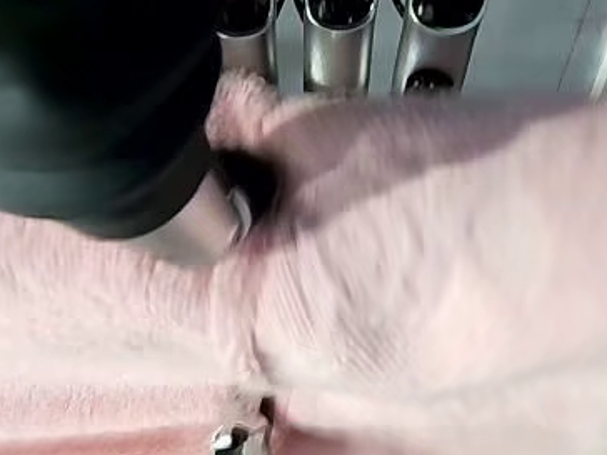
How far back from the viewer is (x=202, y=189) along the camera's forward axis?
0.276ft

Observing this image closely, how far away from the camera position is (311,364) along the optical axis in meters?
0.099

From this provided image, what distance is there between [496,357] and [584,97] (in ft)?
0.184

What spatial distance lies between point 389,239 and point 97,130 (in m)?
0.062

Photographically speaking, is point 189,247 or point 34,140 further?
point 189,247

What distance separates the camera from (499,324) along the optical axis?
0.106 metres

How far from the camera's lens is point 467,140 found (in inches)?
4.14

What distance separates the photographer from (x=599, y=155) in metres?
0.103

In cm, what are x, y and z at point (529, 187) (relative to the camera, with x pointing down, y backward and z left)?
(-0.8, -10.3, -4.4)

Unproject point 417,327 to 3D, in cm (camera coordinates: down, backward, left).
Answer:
(2.0, -10.4, -2.2)

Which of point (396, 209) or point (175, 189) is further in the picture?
point (396, 209)

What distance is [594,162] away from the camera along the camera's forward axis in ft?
0.338

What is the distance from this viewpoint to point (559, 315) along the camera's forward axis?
11.0 cm

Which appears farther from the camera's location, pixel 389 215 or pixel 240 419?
pixel 240 419

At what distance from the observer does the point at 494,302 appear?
4.14 inches

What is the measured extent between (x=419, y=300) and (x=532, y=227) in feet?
0.086

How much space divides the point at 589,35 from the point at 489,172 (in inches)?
14.83

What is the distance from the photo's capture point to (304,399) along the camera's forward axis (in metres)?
0.145

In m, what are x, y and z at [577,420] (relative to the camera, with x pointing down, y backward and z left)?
(0.059, -0.166, -0.084)

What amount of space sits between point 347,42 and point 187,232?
3.05 inches

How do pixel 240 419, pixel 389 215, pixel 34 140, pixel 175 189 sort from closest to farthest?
pixel 34 140 → pixel 175 189 → pixel 389 215 → pixel 240 419

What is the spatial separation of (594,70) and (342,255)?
424mm

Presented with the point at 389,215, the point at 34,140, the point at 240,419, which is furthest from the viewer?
the point at 240,419
